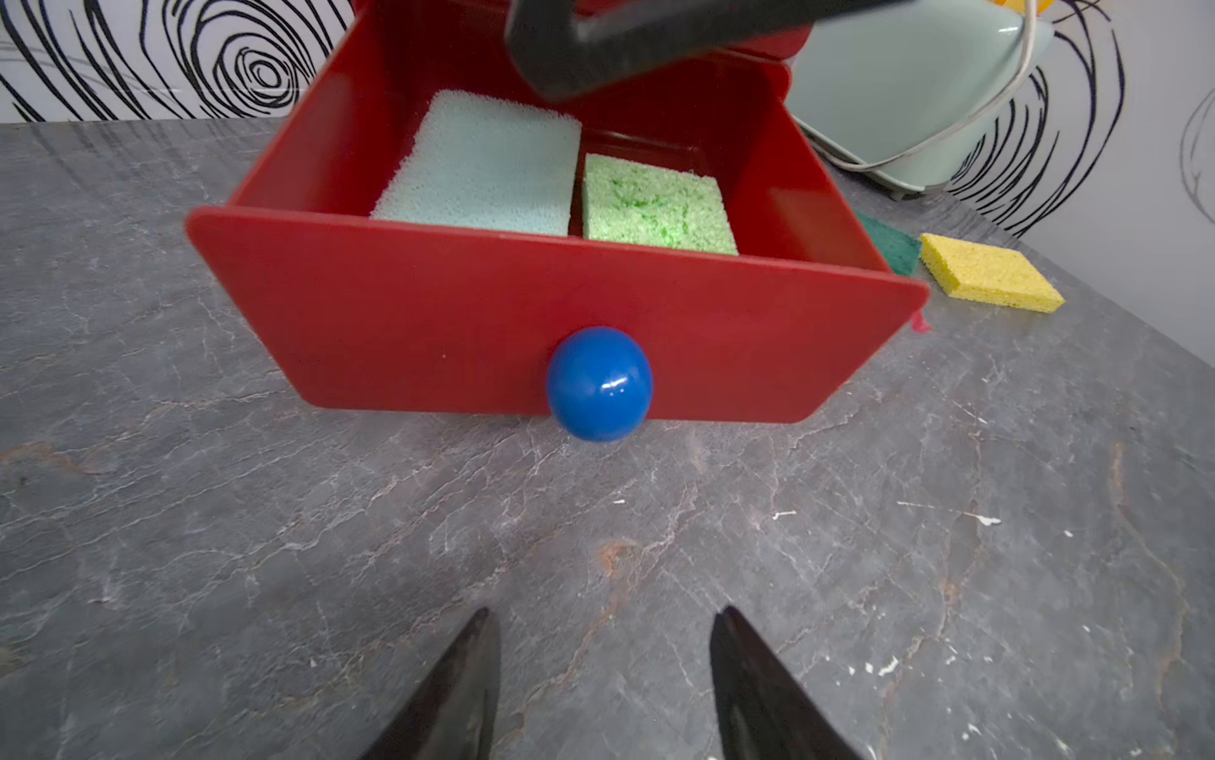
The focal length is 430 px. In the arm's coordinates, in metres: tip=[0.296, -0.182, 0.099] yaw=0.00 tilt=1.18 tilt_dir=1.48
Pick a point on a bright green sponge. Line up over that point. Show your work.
Bright green sponge: at (660, 207)
Going straight down, the gripper lands at: (554, 684)
Offset right in the image ~ 0.025 m
Offset up in the image ~ 0.162 m
Image right, in the arm's axes = (cos(yaw), sin(yaw)) = (cos(0.00), sin(0.00)) = (1.000, 0.000)
Image up, in the arm's axes = (-sin(yaw), cos(yaw)) = (0.000, 1.000)
Move = offset right * image right + offset up * image up = 0.025 * (1.000, 0.000) + 0.162 * (0.000, 1.000) = (0.025, 0.162) m
New position = tip + move = (0.296, -0.182) + (0.025, 0.162) = (0.321, -0.020) m
Distance to move = sqrt(0.025**2 + 0.162**2) = 0.164 m
Lined up before moving (within 0.02 m)? 0.164 >= 0.02, so no
